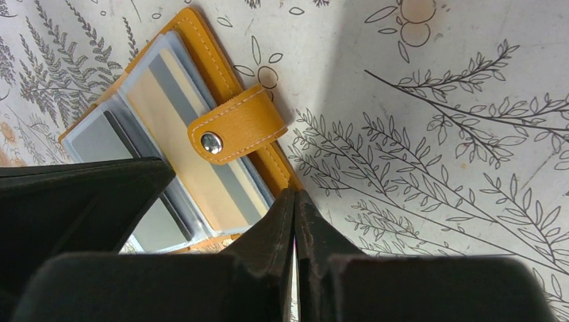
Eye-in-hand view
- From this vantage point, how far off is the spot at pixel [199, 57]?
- 5.6 inches
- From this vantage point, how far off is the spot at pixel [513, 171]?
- 4.1 inches
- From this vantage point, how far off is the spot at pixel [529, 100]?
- 3.7 inches
